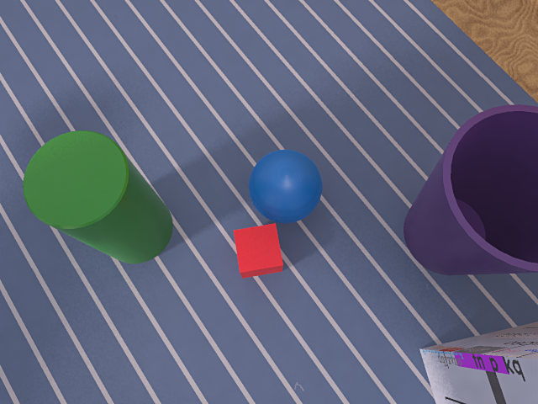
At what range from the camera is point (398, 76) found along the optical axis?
10.78 inches

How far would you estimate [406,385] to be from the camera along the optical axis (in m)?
0.219

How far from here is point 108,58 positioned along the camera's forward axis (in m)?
0.278

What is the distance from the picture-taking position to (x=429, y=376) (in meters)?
0.217

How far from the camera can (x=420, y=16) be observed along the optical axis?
0.945ft

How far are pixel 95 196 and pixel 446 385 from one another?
0.176 meters

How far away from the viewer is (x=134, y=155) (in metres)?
0.257

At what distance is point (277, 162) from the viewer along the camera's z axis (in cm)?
21.5

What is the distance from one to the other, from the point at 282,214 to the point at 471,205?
112 millimetres

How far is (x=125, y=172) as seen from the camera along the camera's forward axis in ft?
0.543

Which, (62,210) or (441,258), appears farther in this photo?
(441,258)

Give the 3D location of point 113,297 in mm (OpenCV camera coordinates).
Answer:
(-85, 52, 232)

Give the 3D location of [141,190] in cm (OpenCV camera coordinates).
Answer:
(-5.5, -0.5, 18.3)

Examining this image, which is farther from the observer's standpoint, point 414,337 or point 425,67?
point 425,67

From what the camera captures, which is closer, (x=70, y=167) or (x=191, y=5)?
(x=70, y=167)

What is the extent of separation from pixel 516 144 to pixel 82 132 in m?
0.187

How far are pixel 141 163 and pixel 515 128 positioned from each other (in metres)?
0.197
